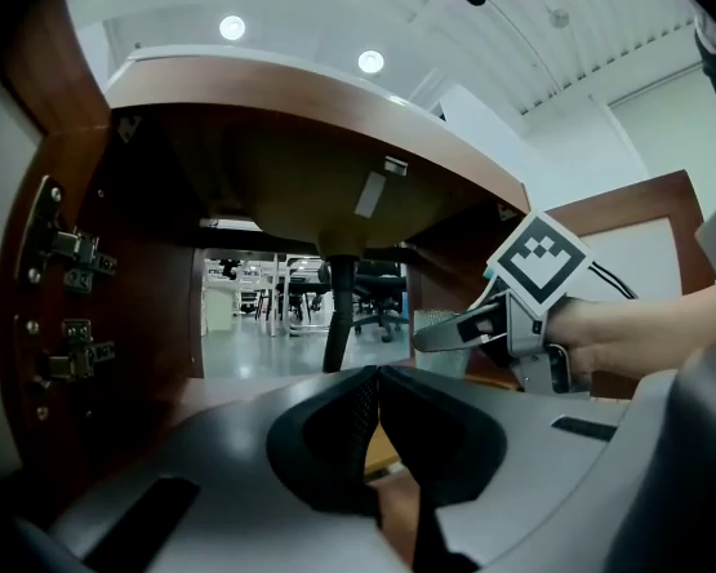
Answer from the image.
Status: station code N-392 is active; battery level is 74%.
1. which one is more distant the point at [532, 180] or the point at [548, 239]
The point at [532, 180]
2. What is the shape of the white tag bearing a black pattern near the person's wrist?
Square
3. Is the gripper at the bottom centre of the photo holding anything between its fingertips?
No, the closed fingertips do not appear to be holding anything.
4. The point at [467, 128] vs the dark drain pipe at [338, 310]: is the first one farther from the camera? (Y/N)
Y
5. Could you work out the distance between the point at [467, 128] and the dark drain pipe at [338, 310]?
Around 3.95 m
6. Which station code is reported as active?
N-392
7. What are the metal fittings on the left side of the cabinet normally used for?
Hinging a cabinet door
